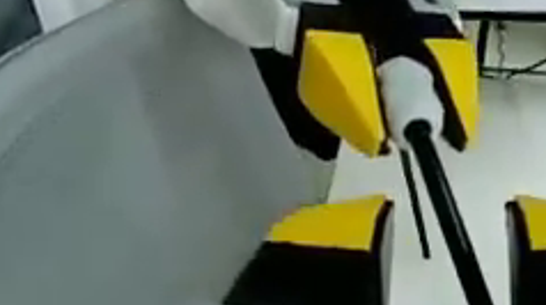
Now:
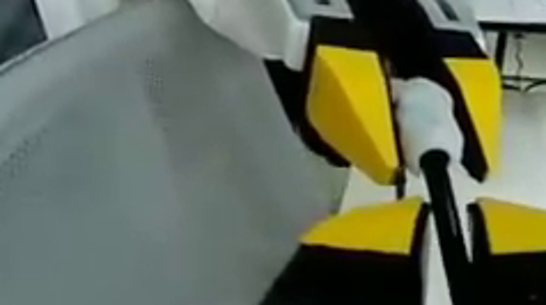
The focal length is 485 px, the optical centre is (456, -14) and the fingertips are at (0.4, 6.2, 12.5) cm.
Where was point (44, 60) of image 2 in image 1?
[41, 52]
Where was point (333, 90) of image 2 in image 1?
[323, 70]
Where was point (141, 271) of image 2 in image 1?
[133, 262]
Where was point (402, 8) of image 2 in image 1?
out of view
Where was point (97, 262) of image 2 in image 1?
[92, 253]
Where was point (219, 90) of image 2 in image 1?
[207, 80]
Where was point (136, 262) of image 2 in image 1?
[129, 253]
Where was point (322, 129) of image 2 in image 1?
[312, 107]
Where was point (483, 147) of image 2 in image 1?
[462, 119]
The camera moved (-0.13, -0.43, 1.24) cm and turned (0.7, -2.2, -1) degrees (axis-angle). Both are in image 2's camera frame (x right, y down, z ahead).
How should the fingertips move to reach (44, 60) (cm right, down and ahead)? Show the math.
Match in image 1: (41, 52)
Lens distortion: too large to triangulate
Depth ~ 18.0 cm
Right of the camera ~ -21.2 cm
Down from the camera ~ 3.8 cm
Offset = (right, down, depth) - fingertips = (-21.2, 3.8, 18.0) - (0.4, 6.2, 12.5) = (-21.6, -2.4, 5.5) cm
If I closed now, would that point be between the fingertips? no
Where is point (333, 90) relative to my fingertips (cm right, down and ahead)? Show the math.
Match in image 1: (323, 70)
Lens distortion: too large to triangulate
Depth ~ 15.3 cm
Right of the camera ~ -4.0 cm
Down from the camera ~ 3.4 cm
Offset = (right, down, depth) - fingertips = (-4.0, 3.4, 15.3) - (0.4, 6.2, 12.5) = (-4.4, -2.8, 2.8) cm
If I closed now, would that point be between the fingertips? no
